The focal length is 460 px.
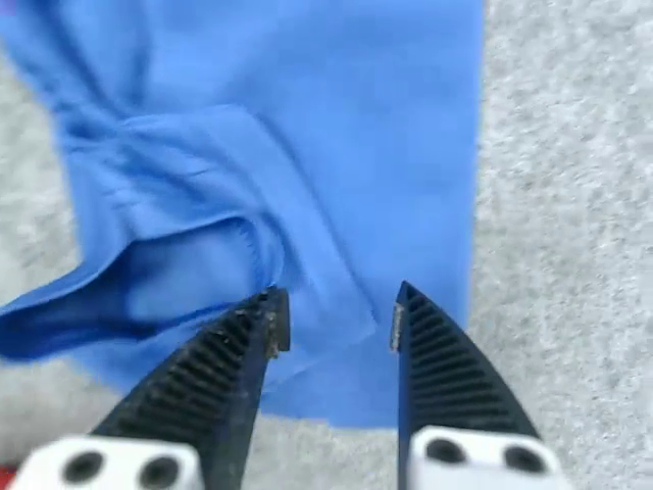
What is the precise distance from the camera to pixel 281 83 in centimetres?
16.5

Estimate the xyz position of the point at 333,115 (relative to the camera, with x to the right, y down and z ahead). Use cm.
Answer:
(0.5, -4.5, 17.1)

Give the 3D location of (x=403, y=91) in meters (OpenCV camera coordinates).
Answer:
(0.030, -0.053, 0.169)

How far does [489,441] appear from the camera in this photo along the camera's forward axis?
7.7 cm

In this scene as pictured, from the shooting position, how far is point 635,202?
0.659ft

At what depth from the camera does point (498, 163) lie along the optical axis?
0.188 meters

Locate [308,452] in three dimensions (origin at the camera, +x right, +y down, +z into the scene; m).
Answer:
(-0.006, 0.113, 0.244)

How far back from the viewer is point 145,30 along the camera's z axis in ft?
0.505

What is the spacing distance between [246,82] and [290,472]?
200 mm

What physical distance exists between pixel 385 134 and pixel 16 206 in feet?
0.464

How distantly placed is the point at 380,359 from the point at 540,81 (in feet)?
0.445

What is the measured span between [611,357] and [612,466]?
0.085 m

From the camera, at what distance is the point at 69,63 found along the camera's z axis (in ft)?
0.515

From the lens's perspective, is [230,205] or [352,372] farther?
[352,372]

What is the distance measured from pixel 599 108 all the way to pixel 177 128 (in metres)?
0.160

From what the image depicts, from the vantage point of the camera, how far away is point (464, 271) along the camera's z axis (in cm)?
20.1

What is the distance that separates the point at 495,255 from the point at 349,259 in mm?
65

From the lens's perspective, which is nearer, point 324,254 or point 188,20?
point 188,20

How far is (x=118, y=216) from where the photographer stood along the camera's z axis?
16.8 cm

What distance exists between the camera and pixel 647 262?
0.208 m

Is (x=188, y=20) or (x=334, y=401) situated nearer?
(x=188, y=20)
